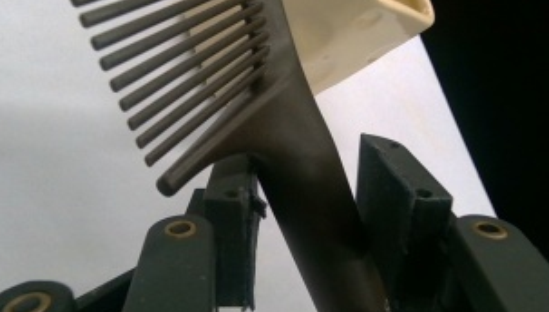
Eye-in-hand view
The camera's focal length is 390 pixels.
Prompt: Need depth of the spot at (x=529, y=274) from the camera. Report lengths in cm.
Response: Somewhere near 6.1 centimeters.

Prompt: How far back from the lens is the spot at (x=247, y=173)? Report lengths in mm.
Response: Maybe 91 millimeters.

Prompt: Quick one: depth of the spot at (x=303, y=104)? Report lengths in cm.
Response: Maybe 9.3 centimeters.

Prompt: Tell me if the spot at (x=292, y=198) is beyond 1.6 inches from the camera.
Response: yes

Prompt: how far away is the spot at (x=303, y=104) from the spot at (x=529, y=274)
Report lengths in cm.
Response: roughly 5.5 centimeters

